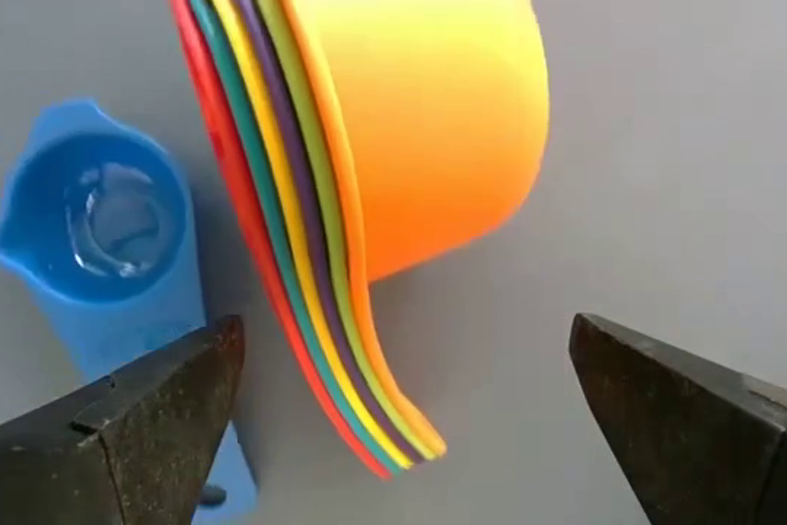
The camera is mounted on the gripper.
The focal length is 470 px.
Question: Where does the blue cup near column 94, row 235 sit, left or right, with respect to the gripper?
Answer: Left.

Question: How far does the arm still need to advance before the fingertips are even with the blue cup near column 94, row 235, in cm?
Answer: Around 3.2 centimetres.

